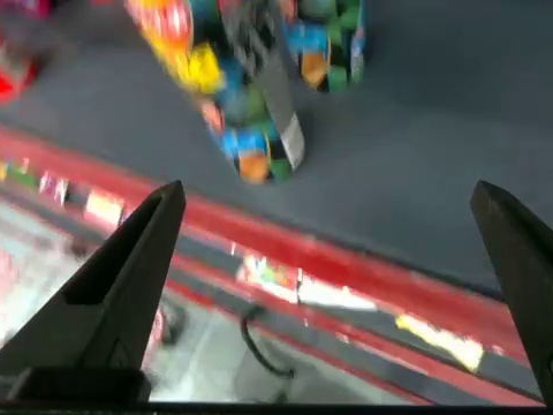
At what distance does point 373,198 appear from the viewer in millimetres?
278

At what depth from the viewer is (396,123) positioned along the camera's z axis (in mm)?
305

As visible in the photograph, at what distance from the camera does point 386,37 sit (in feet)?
1.150

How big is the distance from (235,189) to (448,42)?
235 mm

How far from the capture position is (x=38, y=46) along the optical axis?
0.504m

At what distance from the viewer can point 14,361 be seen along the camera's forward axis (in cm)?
6.5

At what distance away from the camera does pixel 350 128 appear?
1.027ft

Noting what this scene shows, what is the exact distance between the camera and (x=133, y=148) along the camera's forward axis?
369 mm

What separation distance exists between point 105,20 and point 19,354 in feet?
1.767

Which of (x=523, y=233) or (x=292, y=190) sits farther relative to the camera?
(x=292, y=190)

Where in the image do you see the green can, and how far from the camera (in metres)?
[264, 93], 0.229 metres

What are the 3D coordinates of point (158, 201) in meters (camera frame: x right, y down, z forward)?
(-0.034, -0.002, 0.111)

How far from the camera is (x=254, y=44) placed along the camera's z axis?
8.15 inches

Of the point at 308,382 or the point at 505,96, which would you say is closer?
the point at 505,96

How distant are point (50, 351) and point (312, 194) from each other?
0.779ft

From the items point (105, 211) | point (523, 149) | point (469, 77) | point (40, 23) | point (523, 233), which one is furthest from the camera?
point (105, 211)

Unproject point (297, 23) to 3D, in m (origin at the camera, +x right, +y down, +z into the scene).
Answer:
(0.016, -0.137, 0.278)

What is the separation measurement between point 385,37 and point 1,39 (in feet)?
1.352
